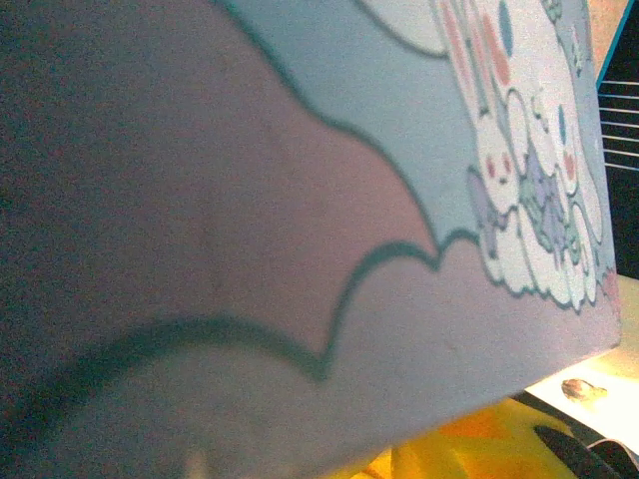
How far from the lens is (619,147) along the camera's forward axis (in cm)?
52.5
